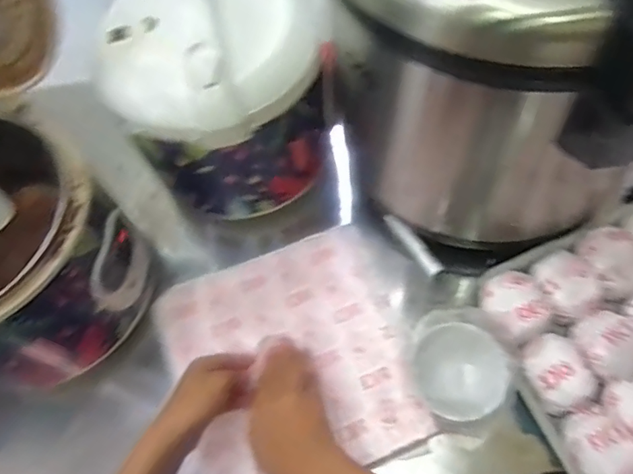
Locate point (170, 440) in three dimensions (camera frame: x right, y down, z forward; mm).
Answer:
(-131, 184, 466)

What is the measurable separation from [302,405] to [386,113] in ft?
1.04

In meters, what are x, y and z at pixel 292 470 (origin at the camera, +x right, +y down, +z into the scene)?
(-0.021, 0.210, 0.458)

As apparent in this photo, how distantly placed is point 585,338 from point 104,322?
517 millimetres

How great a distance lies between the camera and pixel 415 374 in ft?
1.81

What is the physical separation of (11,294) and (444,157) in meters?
0.45

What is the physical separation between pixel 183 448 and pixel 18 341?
185mm

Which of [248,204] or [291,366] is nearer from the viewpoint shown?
[291,366]

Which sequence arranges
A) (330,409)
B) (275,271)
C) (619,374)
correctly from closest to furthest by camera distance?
1. (619,374)
2. (330,409)
3. (275,271)

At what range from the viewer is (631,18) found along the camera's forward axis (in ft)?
0.96

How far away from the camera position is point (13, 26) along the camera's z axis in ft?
1.60

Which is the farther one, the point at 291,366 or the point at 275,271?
the point at 275,271

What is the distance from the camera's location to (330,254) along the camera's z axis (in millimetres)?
648

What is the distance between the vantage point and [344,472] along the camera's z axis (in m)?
0.46

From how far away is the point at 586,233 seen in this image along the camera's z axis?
0.59m

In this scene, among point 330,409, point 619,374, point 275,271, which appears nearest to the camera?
point 619,374

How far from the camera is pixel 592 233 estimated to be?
1.939 feet

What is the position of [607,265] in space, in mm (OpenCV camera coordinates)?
(334, 32, 560)

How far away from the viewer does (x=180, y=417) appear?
0.47 meters

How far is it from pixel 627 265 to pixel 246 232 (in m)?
0.50

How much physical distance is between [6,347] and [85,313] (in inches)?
2.85

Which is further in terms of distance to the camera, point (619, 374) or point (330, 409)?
point (330, 409)

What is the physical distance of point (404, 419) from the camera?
0.54 metres
